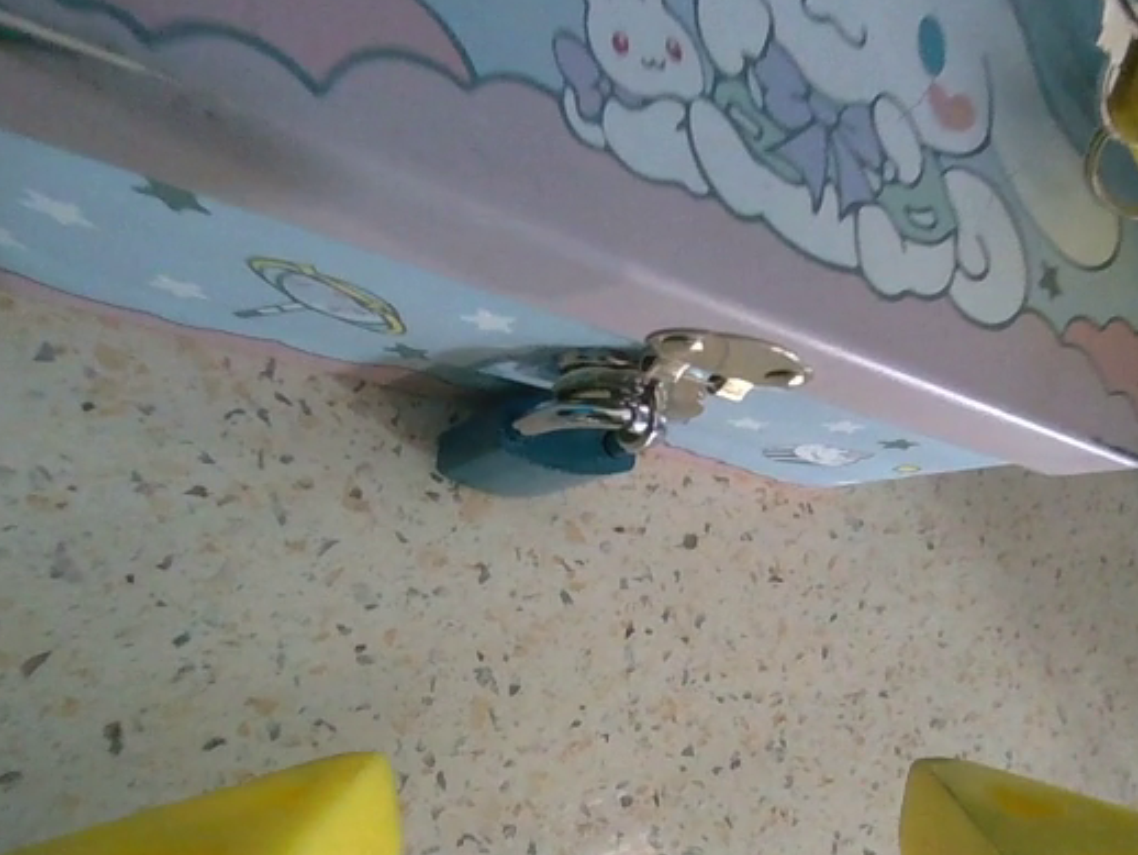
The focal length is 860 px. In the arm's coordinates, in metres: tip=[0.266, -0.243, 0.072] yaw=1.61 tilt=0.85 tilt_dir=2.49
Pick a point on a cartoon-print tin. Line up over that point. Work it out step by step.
Cartoon-print tin: pixel (374, 159)
Spot straight below the gripper: (436, 736)
Error right in the image ≈ -0.038 m
Error up in the image ≈ 0.057 m
Image right, in the arm's axes = (cos(yaw), sin(yaw)) = (cos(1.61), sin(1.61)) = (-0.039, 0.999)
Image up, in the arm's axes = (-sin(yaw), cos(yaw)) = (-0.999, -0.039)
Move = error right × image right + error up × image up = -0.038 × (-0.039, 0.999) + 0.057 × (-0.999, -0.039) = (-0.055, -0.040) m
Goal = tip + move = (0.266, -0.243) + (-0.055, -0.040) = (0.211, -0.283) m
Length of the move = √((-0.055)² + (-0.040)²) = 0.068 m
Lined up to begin with (within 0.02 m)? 0.068 ≥ 0.02, so no
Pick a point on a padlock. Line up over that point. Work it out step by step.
Padlock: pixel (534, 451)
Spot straight below the gripper: (436, 736)
Error right in the image ≈ 0.003 m
Error up in the image ≈ 0.045 m
Image right, in the arm's axes = (cos(yaw), sin(yaw)) = (cos(1.61), sin(1.61)) = (-0.039, 0.999)
Image up, in the arm's axes = (-sin(yaw), cos(yaw)) = (-0.999, -0.039)
Move = error right × image right + error up × image up = 0.003 × (-0.039, 0.999) + 0.045 × (-0.999, -0.039) = (-0.045, 0.001) m
Goal = tip + move = (0.266, -0.243) + (-0.045, 0.001) = (0.221, -0.242) m
Length of the move = √((-0.045)² + 0.001²) = 0.045 m
Lined up to begin with (within 0.02 m)? 0.045 ≥ 0.02, so no
